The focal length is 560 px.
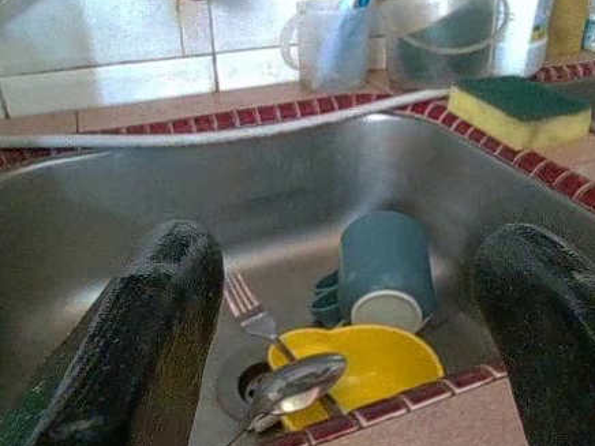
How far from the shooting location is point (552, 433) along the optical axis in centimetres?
7.7

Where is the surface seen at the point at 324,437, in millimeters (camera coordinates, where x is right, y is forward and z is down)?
(9, 197, 76)

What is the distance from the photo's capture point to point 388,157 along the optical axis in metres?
0.52

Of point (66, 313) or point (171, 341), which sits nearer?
point (171, 341)

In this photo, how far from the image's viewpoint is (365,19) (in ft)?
1.63

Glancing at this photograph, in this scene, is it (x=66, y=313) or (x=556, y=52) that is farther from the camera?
(x=556, y=52)

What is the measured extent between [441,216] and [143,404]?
457 millimetres

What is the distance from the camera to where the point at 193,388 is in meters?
0.09

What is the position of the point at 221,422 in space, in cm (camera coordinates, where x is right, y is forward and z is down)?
(-5.3, 39.0, 14.0)

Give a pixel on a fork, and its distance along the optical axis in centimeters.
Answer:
[249,306], 41.9 centimeters

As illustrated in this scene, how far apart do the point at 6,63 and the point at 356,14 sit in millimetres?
304

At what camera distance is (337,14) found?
1.587ft

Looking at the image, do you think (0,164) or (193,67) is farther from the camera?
(193,67)

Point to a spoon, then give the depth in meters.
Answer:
(292,381), 0.363 meters

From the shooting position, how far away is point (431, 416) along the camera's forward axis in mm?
202

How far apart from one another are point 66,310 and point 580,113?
437 millimetres

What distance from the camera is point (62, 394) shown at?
0.197ft

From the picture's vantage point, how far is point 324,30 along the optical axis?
49.2cm

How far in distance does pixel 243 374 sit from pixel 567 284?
14.24 inches
